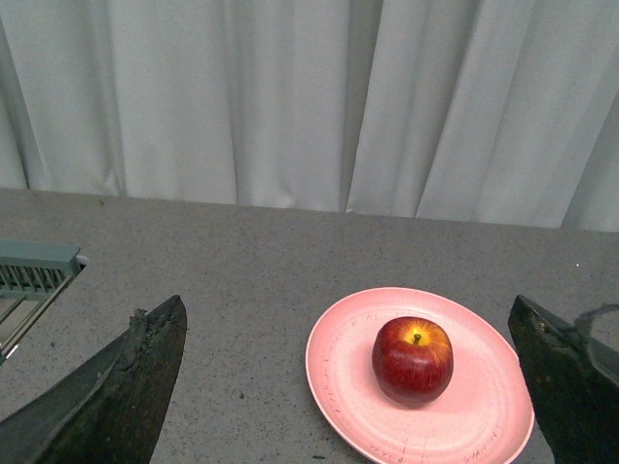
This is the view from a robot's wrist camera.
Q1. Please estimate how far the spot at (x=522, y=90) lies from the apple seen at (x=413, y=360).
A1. About 0.471 m

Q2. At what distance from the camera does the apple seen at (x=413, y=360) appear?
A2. About 0.349 m

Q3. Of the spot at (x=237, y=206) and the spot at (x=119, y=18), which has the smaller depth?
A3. The spot at (x=119, y=18)

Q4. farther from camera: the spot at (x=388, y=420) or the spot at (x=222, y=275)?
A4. The spot at (x=222, y=275)

